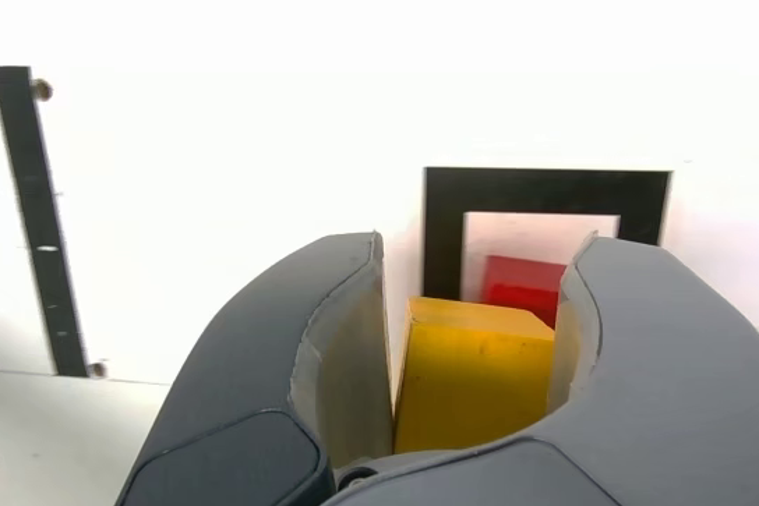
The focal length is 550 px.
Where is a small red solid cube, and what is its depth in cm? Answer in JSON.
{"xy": [516, 283], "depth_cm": 19.7}
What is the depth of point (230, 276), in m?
0.25
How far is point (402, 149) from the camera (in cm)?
22.4
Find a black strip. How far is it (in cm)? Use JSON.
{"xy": [11, 81], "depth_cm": 23.7}
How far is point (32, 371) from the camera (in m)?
0.28
